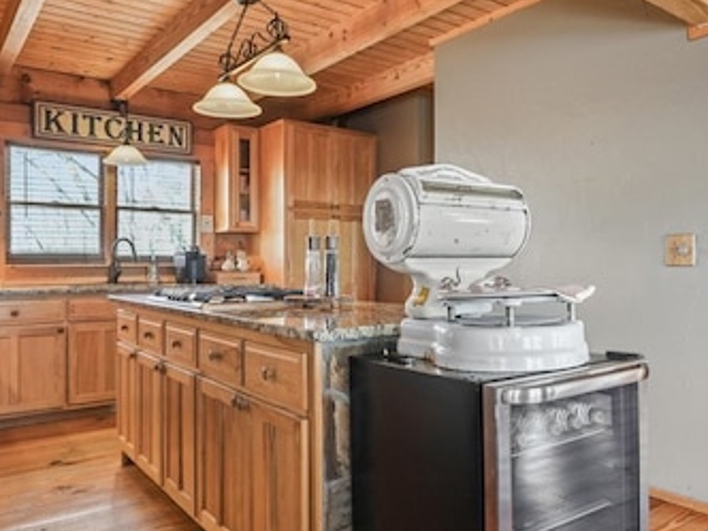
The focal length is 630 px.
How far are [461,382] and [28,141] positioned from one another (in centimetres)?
468

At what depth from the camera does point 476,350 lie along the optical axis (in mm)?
1405

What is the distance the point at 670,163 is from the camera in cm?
266

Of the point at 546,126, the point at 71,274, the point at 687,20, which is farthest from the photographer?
the point at 71,274

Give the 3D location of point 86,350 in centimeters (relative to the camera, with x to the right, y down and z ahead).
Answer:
(-182, 59, 449)

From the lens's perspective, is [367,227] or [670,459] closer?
[367,227]

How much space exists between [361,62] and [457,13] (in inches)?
49.6

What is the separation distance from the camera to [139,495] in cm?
300

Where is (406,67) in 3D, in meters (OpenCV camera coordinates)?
(0.42, -1.54, 4.88)

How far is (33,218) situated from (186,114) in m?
1.54

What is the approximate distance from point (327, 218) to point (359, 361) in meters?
3.99

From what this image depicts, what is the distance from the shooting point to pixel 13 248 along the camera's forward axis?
494 centimetres

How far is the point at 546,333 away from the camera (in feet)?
4.67

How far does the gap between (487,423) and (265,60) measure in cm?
209

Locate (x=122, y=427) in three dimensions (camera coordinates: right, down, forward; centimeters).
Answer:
(-118, 84, 334)

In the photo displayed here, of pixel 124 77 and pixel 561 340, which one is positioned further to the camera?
pixel 124 77

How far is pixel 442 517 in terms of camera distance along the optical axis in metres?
1.40

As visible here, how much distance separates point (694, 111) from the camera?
2583 millimetres

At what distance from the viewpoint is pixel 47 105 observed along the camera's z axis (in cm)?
504

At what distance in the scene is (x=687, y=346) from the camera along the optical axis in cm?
262

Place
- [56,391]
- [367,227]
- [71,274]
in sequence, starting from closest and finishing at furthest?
[367,227] < [56,391] < [71,274]

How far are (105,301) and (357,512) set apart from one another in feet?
11.0
